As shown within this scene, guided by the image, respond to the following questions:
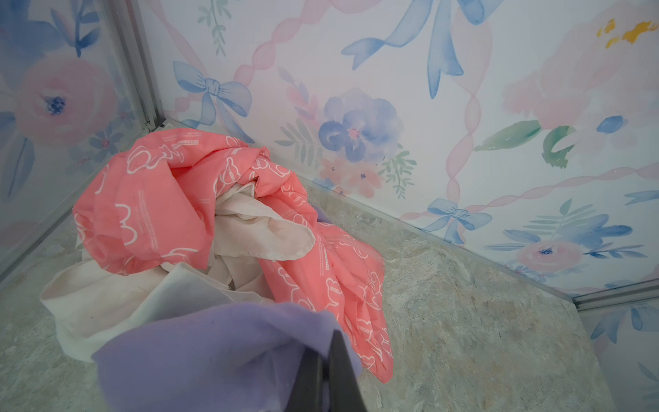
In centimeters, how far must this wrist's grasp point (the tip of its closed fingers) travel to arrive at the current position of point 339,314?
23.8

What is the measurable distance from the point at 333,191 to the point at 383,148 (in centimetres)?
15.6

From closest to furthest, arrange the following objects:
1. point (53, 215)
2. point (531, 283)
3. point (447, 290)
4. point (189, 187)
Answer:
point (189, 187) → point (53, 215) → point (447, 290) → point (531, 283)

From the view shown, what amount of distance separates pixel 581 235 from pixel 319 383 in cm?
71.6

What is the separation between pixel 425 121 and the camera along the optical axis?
39.2cm

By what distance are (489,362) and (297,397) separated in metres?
0.563

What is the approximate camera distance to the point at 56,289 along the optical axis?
25.8 centimetres

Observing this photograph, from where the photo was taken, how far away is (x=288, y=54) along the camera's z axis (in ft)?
1.173

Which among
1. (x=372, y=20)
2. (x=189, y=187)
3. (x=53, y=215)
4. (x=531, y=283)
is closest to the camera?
(x=189, y=187)

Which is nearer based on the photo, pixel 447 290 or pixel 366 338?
pixel 366 338

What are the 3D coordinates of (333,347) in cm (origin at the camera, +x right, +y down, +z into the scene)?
(0.3, 4.5, 8.1)

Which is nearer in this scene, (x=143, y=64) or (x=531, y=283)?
(x=143, y=64)

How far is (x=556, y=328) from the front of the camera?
0.565m

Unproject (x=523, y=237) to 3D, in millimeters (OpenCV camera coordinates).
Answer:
(471, 58, 543)

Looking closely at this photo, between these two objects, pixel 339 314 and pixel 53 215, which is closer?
pixel 339 314

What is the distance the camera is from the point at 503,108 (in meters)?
0.353

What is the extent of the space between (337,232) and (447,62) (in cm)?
29.4

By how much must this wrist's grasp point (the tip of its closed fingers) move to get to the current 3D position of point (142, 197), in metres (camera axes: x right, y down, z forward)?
(-0.156, -0.062, 0.104)

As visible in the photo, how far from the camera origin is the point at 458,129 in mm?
390

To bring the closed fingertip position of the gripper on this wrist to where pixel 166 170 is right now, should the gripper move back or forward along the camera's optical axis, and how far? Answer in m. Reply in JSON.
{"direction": "forward", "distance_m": 0.108}

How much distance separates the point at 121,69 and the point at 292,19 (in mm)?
310

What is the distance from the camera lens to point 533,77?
1.043 feet

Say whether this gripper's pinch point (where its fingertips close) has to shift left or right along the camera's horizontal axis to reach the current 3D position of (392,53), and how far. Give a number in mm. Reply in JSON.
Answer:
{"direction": "right", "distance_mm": 98}

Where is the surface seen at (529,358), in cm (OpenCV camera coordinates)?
(44.0, 29.5, 49.2)

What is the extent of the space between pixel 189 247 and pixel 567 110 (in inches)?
20.83

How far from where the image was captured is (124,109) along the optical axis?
0.428 m

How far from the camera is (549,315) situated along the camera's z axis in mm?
578
